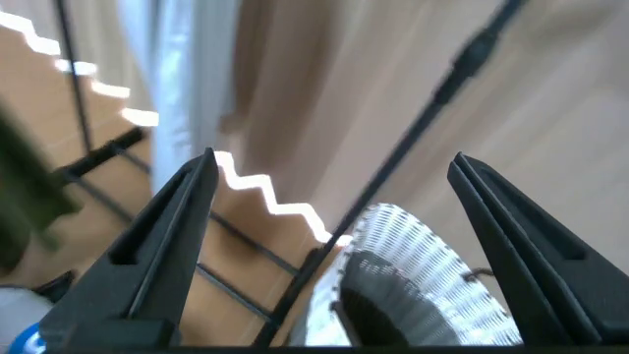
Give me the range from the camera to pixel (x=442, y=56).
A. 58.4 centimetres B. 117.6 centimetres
A
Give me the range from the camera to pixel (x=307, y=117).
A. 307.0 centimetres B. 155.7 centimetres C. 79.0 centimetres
C
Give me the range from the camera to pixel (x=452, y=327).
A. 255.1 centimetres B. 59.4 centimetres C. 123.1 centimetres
B
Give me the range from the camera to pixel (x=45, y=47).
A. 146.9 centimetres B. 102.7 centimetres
B
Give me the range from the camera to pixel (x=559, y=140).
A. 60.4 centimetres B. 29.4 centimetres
A
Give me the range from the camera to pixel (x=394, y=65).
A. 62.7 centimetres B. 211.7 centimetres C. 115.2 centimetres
A
